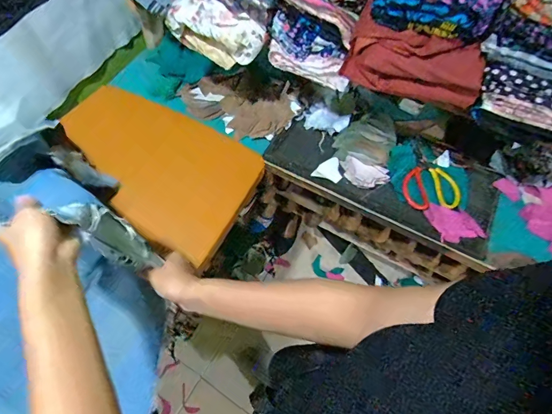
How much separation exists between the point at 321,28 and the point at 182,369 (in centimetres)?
110.1

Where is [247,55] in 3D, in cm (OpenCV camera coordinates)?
(-6.1, -31.1, 73.1)

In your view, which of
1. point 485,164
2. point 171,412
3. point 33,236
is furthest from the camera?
point 171,412

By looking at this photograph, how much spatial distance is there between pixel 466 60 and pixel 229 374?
43.84 inches

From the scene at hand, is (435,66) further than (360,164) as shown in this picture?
No

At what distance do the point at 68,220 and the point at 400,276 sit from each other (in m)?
1.313

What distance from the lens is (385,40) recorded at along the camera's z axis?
0.620 m

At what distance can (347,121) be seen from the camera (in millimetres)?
914

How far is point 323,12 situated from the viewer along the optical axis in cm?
64.5

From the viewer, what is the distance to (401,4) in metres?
0.593

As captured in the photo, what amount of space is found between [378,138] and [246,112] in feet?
1.157

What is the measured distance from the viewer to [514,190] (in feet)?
3.098

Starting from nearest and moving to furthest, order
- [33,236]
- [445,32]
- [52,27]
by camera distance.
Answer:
[33,236]
[445,32]
[52,27]

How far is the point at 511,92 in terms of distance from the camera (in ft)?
2.084

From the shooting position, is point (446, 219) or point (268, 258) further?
point (268, 258)

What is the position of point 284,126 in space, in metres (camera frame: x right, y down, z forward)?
(0.020, -0.213, 0.959)

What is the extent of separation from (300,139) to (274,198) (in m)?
0.454

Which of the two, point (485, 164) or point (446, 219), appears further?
point (485, 164)

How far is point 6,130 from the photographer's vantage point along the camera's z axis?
85.8 centimetres

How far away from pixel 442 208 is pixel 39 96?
103.1 cm

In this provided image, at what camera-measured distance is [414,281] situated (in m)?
1.452

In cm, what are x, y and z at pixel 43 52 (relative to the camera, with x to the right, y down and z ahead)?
(-58.3, -38.7, 83.8)

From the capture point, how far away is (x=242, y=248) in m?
1.431
